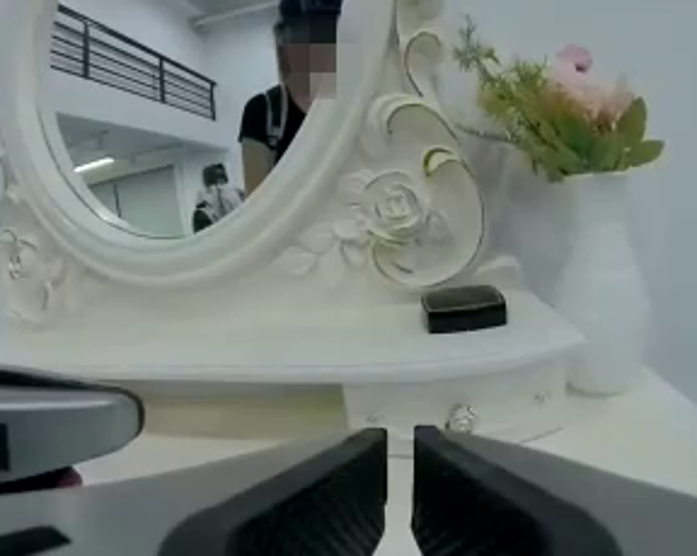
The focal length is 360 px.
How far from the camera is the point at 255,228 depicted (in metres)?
0.356

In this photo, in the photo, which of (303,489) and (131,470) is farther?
(131,470)

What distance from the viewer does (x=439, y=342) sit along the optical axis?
0.260m

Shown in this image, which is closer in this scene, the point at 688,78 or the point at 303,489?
the point at 303,489

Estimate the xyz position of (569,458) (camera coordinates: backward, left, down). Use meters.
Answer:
(-0.225, -0.157, 0.136)

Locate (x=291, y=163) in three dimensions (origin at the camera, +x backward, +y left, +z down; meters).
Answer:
(-0.334, 0.055, -0.107)

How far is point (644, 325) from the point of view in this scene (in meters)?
0.260

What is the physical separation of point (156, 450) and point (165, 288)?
0.169m

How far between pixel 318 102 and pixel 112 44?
4.860 meters

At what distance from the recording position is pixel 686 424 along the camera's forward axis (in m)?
0.210

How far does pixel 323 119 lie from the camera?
321 millimetres

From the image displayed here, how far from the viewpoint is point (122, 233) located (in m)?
0.404

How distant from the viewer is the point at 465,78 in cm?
30.1

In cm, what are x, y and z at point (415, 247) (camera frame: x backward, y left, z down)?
(-34.3, -6.3, -2.9)

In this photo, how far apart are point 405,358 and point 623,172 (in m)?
0.235

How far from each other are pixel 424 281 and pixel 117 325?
370 mm

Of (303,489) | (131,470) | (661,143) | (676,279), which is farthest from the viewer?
(676,279)

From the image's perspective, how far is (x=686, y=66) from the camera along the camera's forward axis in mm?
292

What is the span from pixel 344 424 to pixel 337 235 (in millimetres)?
178

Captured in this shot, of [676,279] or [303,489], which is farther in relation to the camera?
[676,279]

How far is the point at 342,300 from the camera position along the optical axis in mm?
372

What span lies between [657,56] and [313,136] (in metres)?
0.416

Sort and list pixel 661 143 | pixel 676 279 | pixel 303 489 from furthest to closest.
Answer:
pixel 676 279 > pixel 661 143 > pixel 303 489
